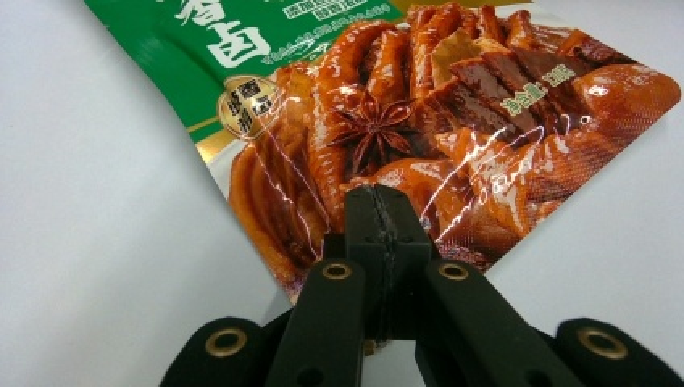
Estimate depth: the point at (334,133). In centimeters, please.
Answer: 11.8 cm
Tell me how far into the scene the point at (492,123) sits, measured from the camera. In centimeters, please.
Answer: 12.2 cm
How far are the point at (578,207) and the point at (228,162) from each other in centimeters?
Answer: 12.2 cm
does the point at (228,162) exceed 20 cm in distance from the camera
Write 1 for yes and 0 for no.
Answer: 0
The point at (396,315) closer than the point at (578,207)? Write 1 for yes and 0 for no.
Answer: 1
What's the camera depth reading for the point at (160,24) in centimeters?
Answer: 14.2 cm
Q: distance between the point at (334,133) and the point at (396,315) in centimeters?
Answer: 6.4 cm
What's the distance from my viewpoint to the point at (233,242) in centimeters?
Answer: 11.3 cm
